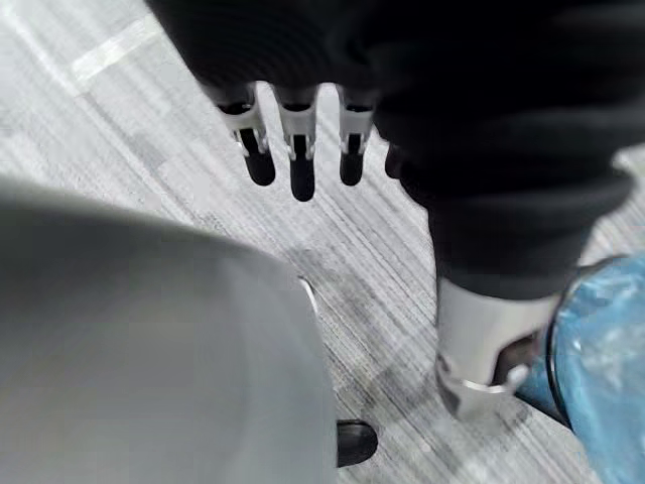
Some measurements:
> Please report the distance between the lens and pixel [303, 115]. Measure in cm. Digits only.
13.2
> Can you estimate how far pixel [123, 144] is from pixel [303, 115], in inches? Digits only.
19.9
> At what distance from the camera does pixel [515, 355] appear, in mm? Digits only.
68
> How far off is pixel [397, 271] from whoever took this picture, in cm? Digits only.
54.2
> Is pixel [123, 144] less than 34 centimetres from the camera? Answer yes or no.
no
